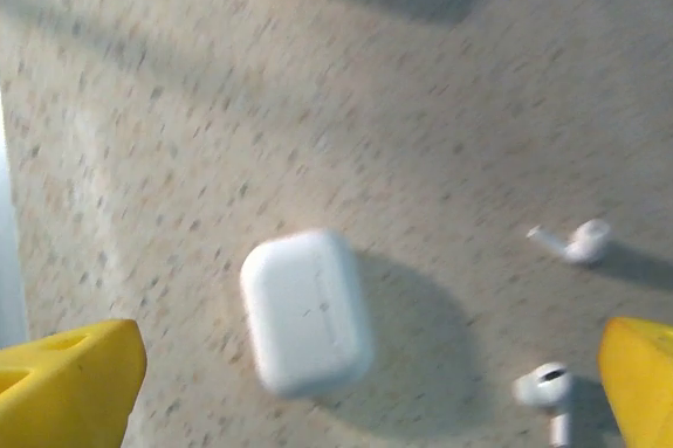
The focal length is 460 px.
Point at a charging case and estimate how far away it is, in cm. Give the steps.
Position in the image: (308, 319)
Endpoints: (291, 236), (322, 392)
Span in pixels = sqrt((322 - 291)^2 + (392 - 236)^2) = 159 px
Real span ≈ 5.8 cm
Distance = focal length * real span / span in pixels = 460 * 5.8 / 159 = 16.8 cm
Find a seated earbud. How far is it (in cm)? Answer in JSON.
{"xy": [591, 238], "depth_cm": 18.8}
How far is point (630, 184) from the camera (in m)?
0.217
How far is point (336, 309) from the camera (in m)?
0.170
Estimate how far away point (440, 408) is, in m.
0.183
